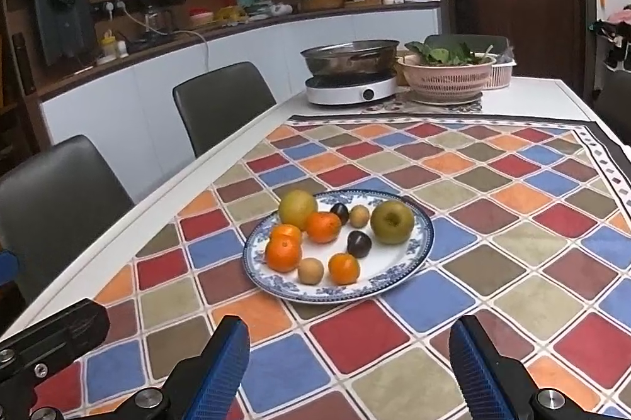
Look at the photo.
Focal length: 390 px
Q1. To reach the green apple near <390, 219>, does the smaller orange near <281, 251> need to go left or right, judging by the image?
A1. right

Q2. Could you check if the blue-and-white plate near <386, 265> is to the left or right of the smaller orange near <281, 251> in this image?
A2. right

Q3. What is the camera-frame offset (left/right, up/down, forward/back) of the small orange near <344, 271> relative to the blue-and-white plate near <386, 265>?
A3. 4.3 cm to the left; 0.2 cm down; 2.4 cm back

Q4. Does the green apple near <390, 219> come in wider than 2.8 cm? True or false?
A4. true

